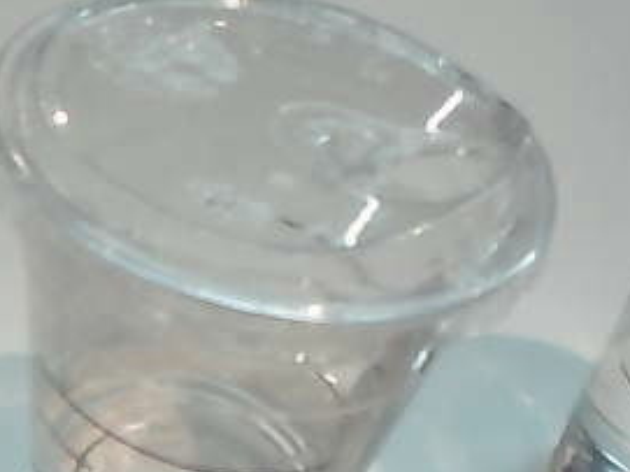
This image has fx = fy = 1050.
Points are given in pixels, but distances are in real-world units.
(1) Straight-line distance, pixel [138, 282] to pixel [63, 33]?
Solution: 5.6 centimetres or so.
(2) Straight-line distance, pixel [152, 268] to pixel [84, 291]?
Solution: 1.4 centimetres or so.
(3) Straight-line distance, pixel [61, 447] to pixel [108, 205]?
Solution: 6.0 centimetres or so.
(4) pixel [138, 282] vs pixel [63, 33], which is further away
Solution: The more distant is pixel [63, 33].
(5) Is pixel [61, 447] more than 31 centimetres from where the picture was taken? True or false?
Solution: false
